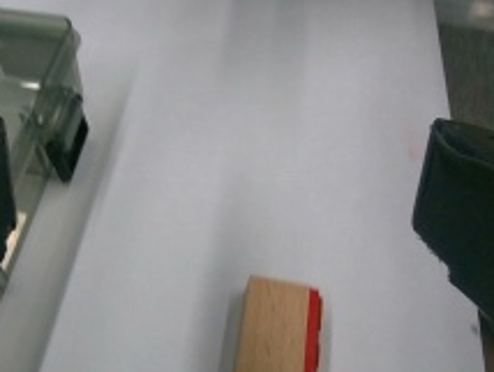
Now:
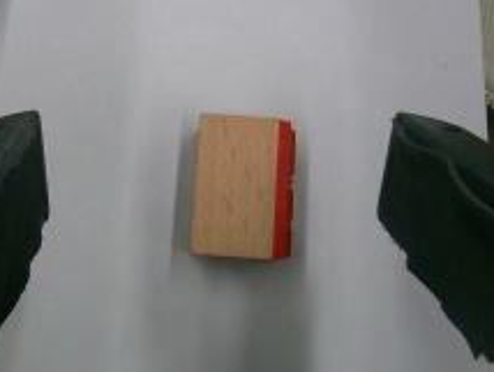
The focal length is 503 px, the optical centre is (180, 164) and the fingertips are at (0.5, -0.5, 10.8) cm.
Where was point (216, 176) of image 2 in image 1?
[259, 324]
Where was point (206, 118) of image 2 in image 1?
[253, 279]
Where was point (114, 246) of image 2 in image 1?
out of view
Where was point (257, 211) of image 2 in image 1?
[290, 356]
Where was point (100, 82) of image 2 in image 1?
[170, 246]
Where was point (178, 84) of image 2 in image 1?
[231, 254]
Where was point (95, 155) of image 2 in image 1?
[160, 302]
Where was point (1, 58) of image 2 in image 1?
[98, 219]
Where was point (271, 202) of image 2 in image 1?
[301, 350]
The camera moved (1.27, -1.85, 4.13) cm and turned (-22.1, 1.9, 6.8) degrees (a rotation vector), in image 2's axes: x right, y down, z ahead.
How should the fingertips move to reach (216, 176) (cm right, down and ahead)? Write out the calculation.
In image 1: (259, 324)
Lens distortion: small
With the camera's turn undone = (259, 324) rotated by (22.1, -1.9, -6.8) degrees = (245, 116)
Disparity in y = 116 - 176 = -60 px
Pixels from centre = 116 - 164 = -48 px
Depth = (focal length * move down - pixels from centre * move ahead) / disparity = (503 * (-1.85) - (-48) * 4.13) / (-60) = (-930.55 - (-198.24)) / (-60) = -732.31 / (-60) = 12.2 cm
Right of the camera = (x - centre x) * depth / focal length = (216 - 180) * 12.2 / 503 = 0.9 cm
Down from the camera = (y - centre y) * depth / focal length = (176 - 164) * 12.2 / 503 = 0.3 cm
Offset = (right, down, depth) - fingertips = (0.9, 0.3, 12.2) - (0.5, -0.5, 10.8) = (0.4, 0.8, 1.4) cm
Between the fingers? maybe
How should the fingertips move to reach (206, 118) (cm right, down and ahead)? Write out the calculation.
In image 1: (253, 279)
Lens distortion: small
With the camera's turn undone = (253, 279) rotated by (22.1, -1.9, -6.8) degrees = (237, 74)
Disparity in y = 74 - 118 = -44 px
Pixels from centre = 74 - 164 = -90 px
Depth = (focal length * move down - pixels from centre * move ahead) / disparity = (503 * (-1.85) - (-90) * 4.13) / (-44) = (-930.55 - (-371.7)) / (-44) = -558.85 / (-44) = 12.7 cm
Right of the camera = (x - centre x) * depth / focal length = (206 - 180) * 12.7 / 503 = 0.7 cm
Down from the camera = (y - centre y) * depth / focal length = (118 - 164) * 12.7 / 503 = -1.2 cm
Offset = (right, down, depth) - fingertips = (0.7, -1.2, 12.7) - (0.5, -0.5, 10.8) = (0.2, -0.7, 1.9) cm
Between the fingers? no
